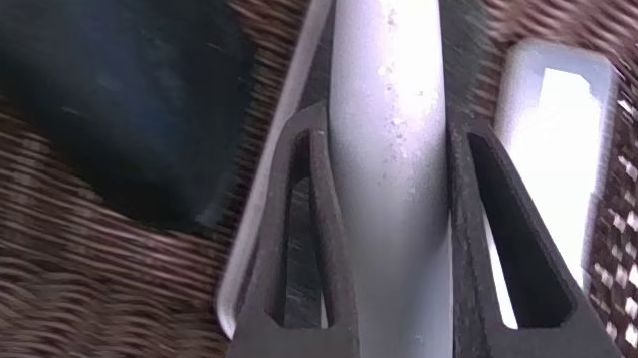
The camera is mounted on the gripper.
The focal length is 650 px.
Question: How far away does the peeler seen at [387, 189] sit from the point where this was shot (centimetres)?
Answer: Roughly 11.2 centimetres

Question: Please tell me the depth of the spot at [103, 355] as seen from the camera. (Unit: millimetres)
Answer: Roughly 185 millimetres

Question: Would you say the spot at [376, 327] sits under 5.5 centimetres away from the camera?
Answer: No

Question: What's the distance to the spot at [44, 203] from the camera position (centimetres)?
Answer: Roughly 22.1 centimetres

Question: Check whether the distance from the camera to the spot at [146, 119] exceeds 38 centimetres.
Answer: No

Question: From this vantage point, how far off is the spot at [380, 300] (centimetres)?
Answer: Roughly 11.2 centimetres

